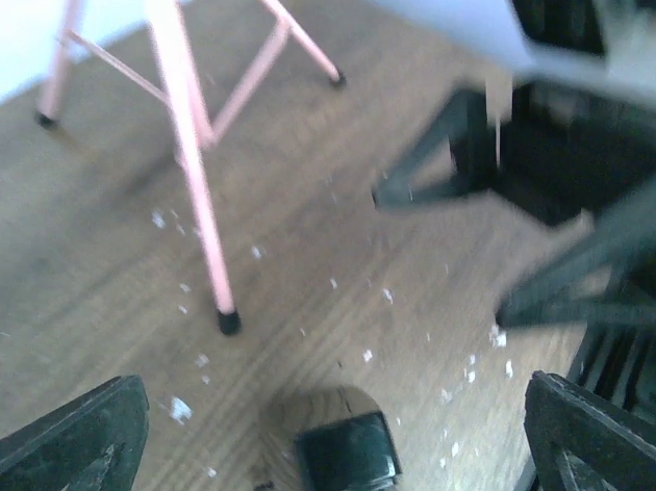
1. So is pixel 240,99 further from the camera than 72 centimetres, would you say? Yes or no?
No.
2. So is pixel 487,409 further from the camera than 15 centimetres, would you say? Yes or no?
Yes.
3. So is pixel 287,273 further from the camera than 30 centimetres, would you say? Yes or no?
Yes.
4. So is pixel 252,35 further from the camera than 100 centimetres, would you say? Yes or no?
No.
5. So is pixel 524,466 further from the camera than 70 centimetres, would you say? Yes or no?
No.
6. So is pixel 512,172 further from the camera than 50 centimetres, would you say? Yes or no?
No.
